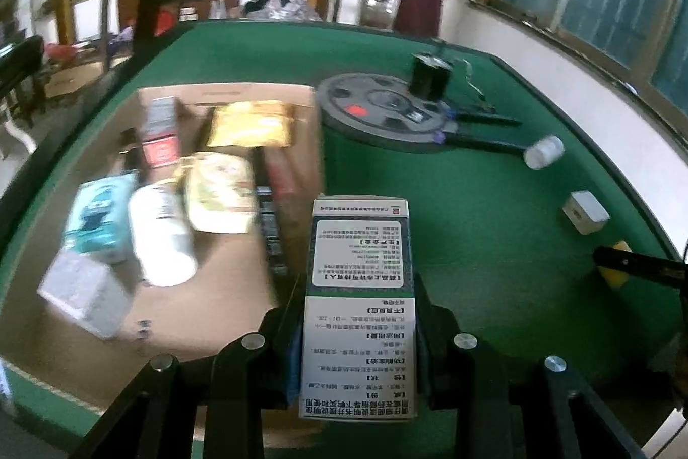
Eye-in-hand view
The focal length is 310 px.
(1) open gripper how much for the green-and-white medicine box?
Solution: Around 3.5 cm, I'd say.
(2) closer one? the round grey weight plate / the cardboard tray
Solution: That's the cardboard tray.
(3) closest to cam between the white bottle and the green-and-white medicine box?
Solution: Looks like the green-and-white medicine box.
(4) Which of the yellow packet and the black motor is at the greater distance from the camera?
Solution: It's the black motor.
